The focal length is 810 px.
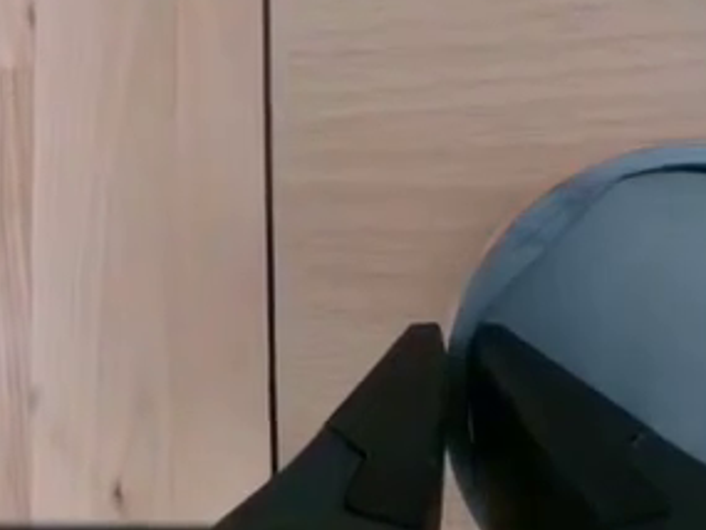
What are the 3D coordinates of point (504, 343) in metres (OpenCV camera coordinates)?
(0.018, 0.009, 0.097)

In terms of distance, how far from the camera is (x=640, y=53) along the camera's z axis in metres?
0.159

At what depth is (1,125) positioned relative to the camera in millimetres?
249

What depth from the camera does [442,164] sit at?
0.555 ft

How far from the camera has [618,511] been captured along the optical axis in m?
0.061

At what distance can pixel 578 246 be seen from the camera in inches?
4.27

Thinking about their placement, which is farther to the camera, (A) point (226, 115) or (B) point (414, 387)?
(A) point (226, 115)

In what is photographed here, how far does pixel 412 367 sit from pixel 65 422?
18.4 centimetres

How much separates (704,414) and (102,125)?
19.1cm

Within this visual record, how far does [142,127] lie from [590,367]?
16.8cm

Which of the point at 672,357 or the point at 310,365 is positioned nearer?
the point at 672,357

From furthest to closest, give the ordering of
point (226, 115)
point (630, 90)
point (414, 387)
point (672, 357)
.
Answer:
point (226, 115) → point (630, 90) → point (672, 357) → point (414, 387)

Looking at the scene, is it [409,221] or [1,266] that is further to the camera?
[1,266]

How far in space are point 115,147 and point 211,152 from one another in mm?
31

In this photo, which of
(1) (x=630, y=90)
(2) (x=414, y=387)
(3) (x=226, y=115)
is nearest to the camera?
(2) (x=414, y=387)

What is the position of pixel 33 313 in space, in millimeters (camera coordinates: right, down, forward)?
(-96, 14, 247)

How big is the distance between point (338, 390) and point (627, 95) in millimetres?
86

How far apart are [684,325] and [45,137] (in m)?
0.201

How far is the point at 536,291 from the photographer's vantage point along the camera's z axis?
0.356 ft

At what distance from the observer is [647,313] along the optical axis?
107mm

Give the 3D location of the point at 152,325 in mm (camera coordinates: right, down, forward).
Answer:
(-58, 17, 237)

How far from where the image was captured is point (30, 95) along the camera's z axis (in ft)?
0.808

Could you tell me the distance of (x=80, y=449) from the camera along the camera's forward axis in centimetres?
24.3
